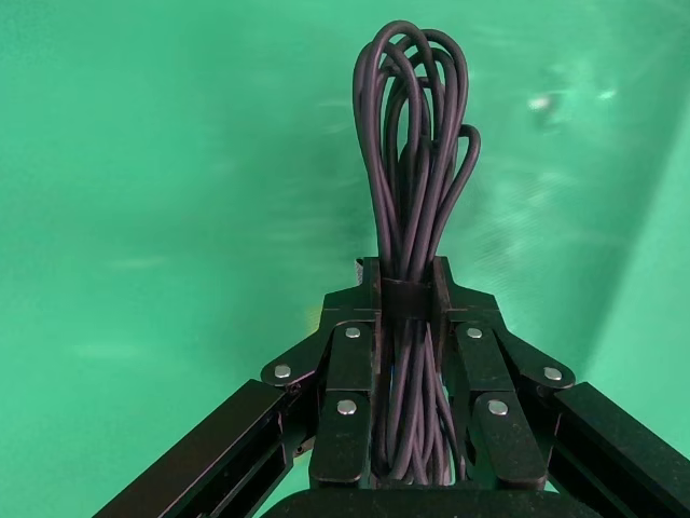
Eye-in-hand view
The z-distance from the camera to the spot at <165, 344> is 0.21 m.
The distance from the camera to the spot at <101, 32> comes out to 0.20 m.
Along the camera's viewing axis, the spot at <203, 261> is 0.20 m out.
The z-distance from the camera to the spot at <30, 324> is 0.22 m.
